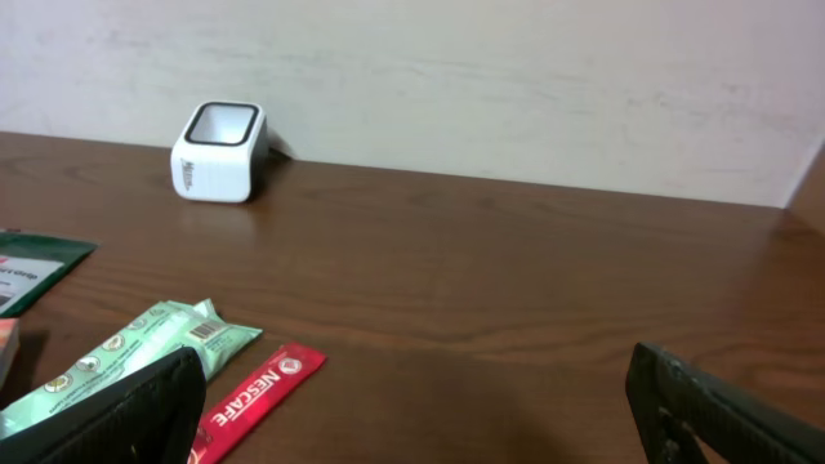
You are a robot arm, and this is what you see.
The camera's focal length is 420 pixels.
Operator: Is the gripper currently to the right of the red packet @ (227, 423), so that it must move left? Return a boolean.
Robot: True
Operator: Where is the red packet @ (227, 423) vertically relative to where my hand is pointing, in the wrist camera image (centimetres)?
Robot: Down: 13.5 cm.
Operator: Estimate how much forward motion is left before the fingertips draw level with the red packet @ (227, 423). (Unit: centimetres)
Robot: 10.4 cm.
